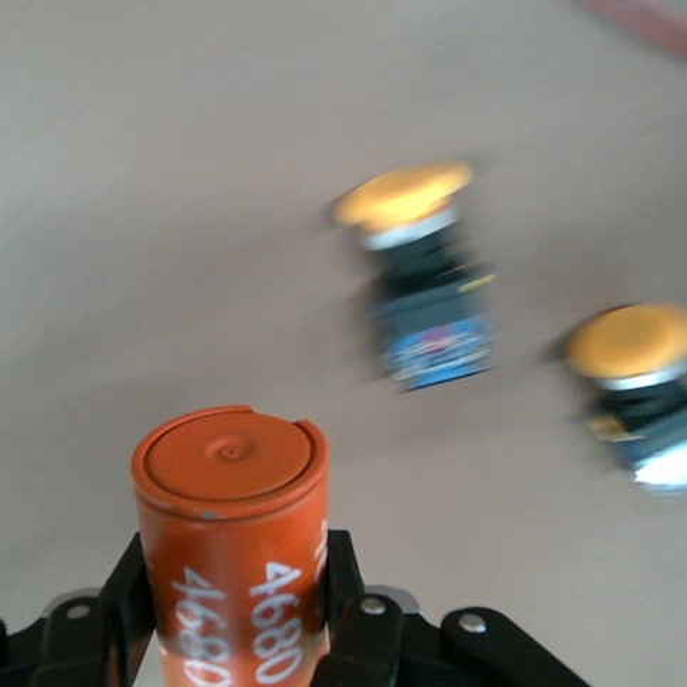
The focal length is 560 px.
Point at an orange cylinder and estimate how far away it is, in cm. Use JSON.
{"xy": [231, 480], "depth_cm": 11.8}
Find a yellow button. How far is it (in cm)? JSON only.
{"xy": [634, 339], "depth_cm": 21.0}
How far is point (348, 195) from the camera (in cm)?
20.8
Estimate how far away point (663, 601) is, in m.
0.291
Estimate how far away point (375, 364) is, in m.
0.237
